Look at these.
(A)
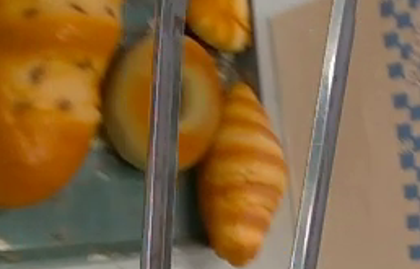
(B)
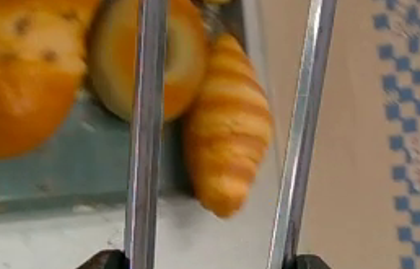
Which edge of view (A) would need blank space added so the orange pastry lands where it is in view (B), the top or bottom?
bottom

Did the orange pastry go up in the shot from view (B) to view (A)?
no

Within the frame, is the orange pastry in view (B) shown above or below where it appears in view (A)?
above

